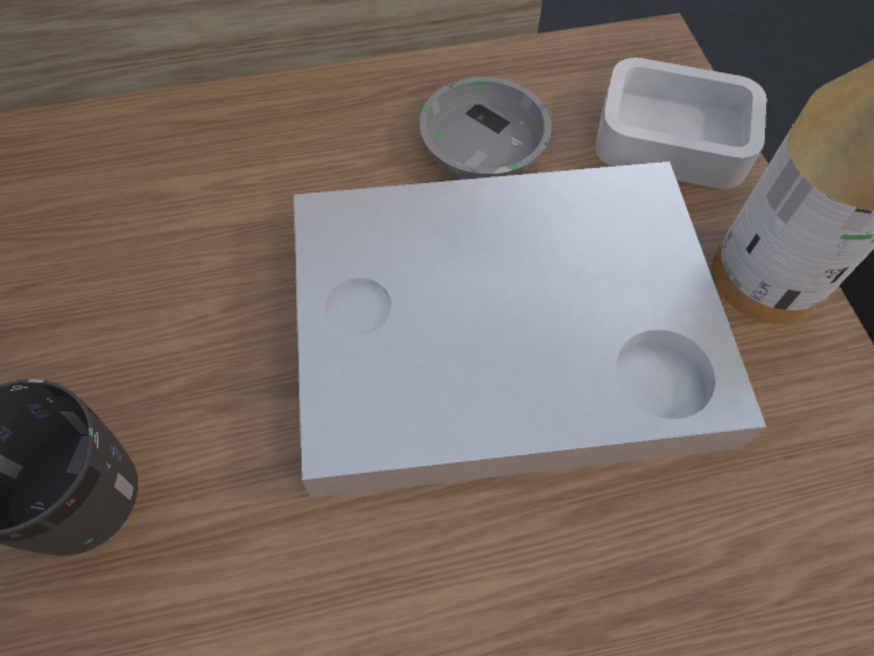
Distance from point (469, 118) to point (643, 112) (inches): 4 inches
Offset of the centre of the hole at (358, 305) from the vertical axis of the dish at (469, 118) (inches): 6 inches
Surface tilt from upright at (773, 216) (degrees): 0°
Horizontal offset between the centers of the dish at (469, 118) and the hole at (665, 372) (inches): 8 inches
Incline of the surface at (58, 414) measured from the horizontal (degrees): 86°
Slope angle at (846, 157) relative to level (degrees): 62°
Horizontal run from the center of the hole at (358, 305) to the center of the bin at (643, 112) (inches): 9 inches
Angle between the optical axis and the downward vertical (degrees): 29°
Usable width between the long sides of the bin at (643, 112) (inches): 2 inches
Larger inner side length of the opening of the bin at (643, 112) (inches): 3 inches
